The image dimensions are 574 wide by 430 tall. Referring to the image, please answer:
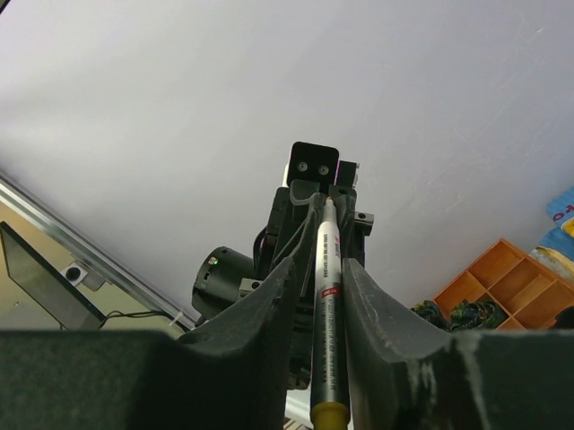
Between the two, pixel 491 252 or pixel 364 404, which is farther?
pixel 491 252

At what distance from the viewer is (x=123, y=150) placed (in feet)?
2.37

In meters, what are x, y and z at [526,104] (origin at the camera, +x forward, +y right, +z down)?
(0.638, 0.416, -0.193)

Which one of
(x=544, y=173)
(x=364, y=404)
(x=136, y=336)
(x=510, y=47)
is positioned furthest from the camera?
(x=544, y=173)

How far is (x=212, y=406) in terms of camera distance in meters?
0.05

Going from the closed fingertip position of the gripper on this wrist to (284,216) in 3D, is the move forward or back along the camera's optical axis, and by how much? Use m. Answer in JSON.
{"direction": "forward", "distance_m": 0.129}

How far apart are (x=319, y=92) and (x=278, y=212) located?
17.06 inches

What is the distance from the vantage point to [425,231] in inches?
28.32

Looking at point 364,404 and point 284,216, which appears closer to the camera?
point 364,404

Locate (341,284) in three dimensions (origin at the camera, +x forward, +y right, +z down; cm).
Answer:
(13.2, 1.9, 2.4)

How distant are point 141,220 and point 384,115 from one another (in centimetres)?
49.1

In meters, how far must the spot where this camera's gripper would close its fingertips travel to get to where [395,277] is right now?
0.65

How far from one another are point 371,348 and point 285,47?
25.64 inches

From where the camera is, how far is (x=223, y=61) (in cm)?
66.2

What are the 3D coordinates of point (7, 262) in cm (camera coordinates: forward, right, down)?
(72.6, -49.1, 8.4)

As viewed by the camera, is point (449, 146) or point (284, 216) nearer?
point (284, 216)

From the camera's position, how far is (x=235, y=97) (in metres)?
0.68

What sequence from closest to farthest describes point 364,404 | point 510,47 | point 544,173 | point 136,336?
1. point 136,336
2. point 364,404
3. point 510,47
4. point 544,173

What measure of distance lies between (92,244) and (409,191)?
61.4cm

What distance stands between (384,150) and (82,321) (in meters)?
0.59

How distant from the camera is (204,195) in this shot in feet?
2.41

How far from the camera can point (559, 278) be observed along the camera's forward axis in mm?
515

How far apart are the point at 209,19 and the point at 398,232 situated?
0.49m

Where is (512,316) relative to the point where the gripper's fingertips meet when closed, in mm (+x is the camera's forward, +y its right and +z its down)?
(385, 316, 128)

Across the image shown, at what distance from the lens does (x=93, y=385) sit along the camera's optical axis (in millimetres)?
33

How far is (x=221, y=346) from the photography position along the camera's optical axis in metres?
0.07

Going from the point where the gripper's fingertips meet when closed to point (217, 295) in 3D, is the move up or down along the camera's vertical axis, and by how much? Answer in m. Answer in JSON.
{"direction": "down", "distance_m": 0.048}
